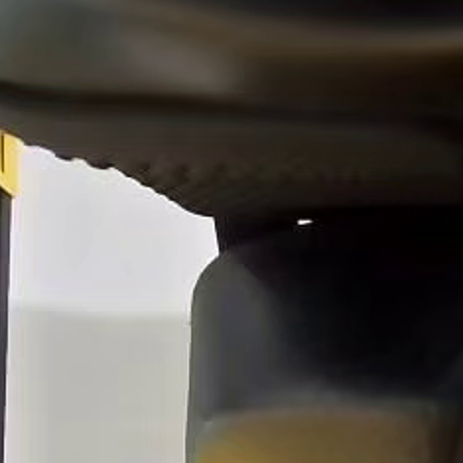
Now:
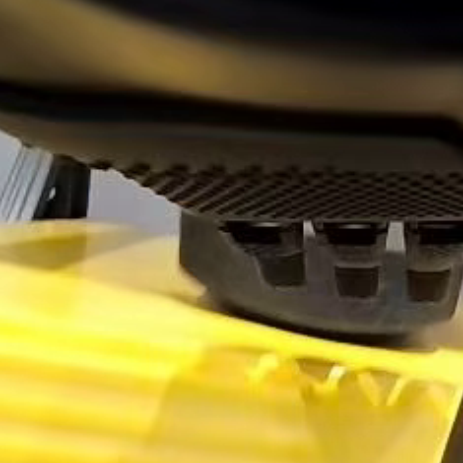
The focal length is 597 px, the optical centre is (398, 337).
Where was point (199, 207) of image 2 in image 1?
on the gripper
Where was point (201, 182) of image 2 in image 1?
on the gripper
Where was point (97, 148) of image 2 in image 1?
on the gripper
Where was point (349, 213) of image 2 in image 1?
on the gripper
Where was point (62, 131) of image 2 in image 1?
on the gripper
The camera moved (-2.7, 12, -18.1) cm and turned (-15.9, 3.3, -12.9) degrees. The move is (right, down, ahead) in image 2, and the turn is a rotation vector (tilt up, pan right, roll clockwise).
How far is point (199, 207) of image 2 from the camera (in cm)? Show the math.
Match in image 1: it moves with the camera, so can't triangulate
Depth by eye ≈ 9.6 cm
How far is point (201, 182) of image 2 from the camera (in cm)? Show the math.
Match in image 1: it moves with the camera, so can't triangulate
Depth by eye ≈ 8.3 cm
